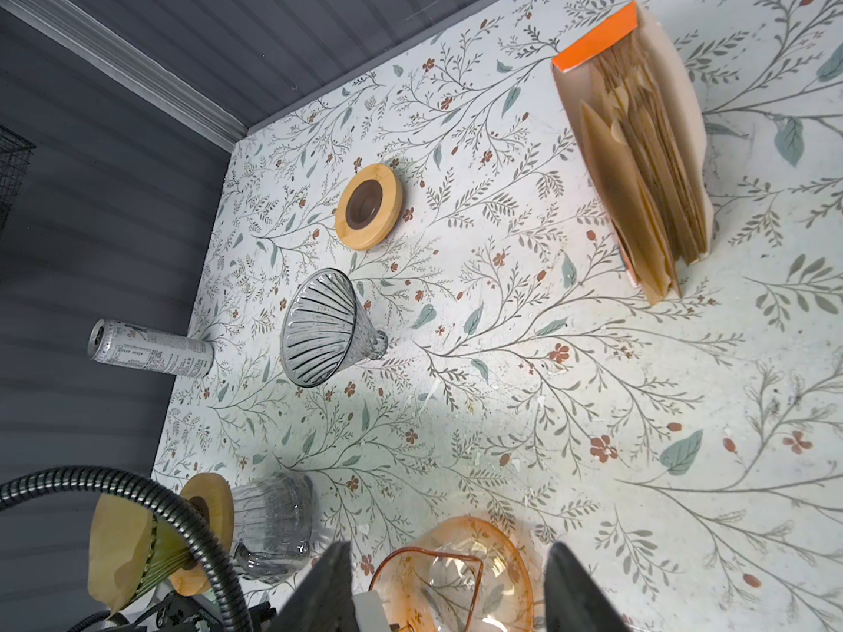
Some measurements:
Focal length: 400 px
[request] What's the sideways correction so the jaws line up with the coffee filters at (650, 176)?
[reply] 0.127 meters to the right.
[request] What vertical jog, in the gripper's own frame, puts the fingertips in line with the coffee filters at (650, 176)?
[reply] 0.061 meters up.
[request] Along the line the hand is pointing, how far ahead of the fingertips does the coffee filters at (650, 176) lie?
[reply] Roughly 0.196 meters.
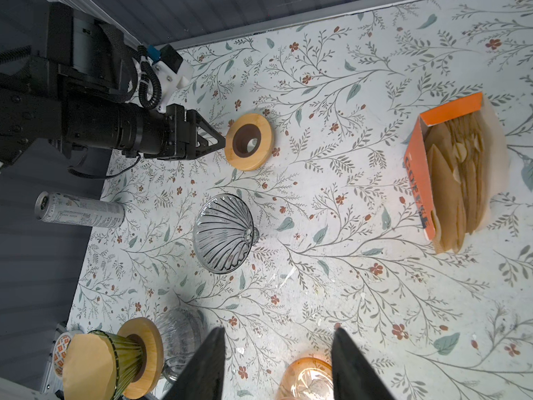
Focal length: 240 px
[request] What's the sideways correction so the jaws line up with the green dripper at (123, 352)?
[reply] 0.198 meters to the left.
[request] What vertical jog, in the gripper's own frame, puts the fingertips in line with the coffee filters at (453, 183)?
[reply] 0.002 meters up.
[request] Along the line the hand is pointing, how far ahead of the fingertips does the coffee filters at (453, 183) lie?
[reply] Roughly 0.151 meters.
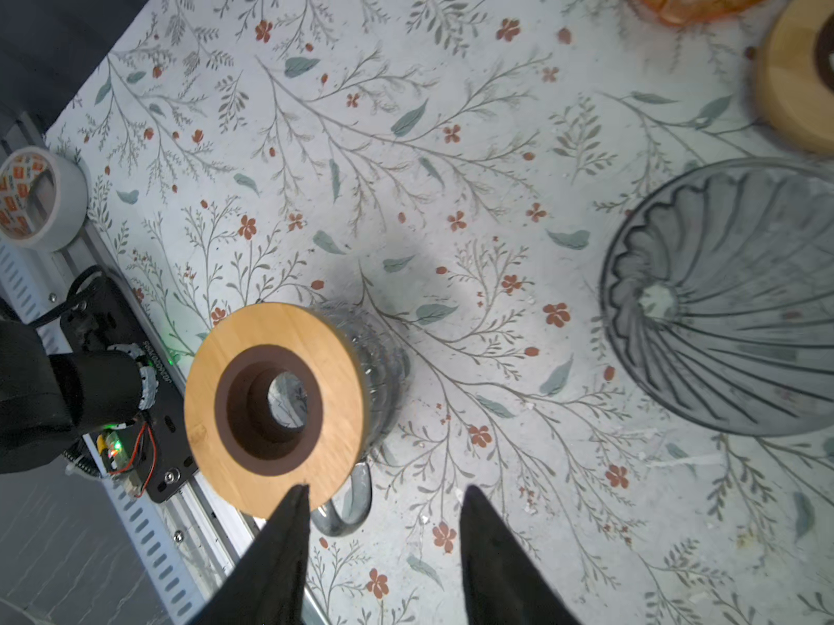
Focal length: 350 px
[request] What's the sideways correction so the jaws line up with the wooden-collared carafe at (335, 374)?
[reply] 0.022 meters to the left.
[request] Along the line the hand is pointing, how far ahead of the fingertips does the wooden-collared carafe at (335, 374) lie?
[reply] Roughly 0.074 meters.
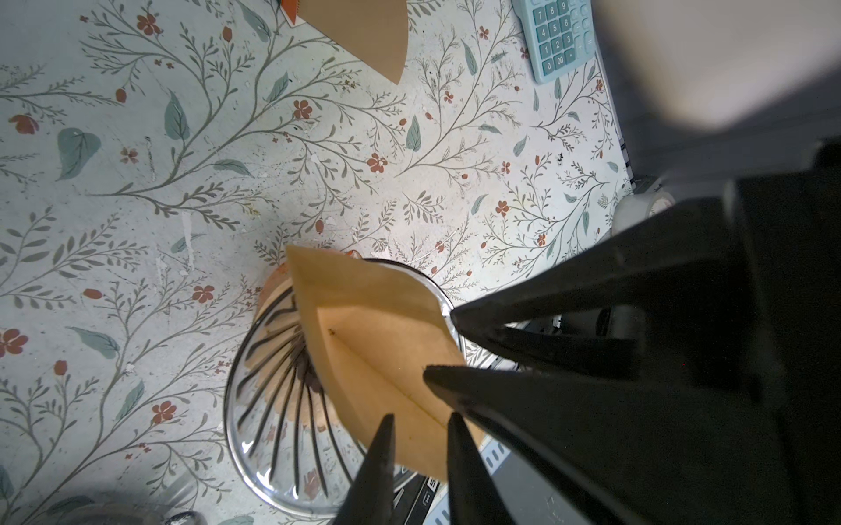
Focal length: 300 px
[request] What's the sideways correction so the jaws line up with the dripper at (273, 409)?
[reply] 0.066 meters to the left.
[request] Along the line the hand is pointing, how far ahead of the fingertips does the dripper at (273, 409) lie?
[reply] Roughly 0.031 meters.
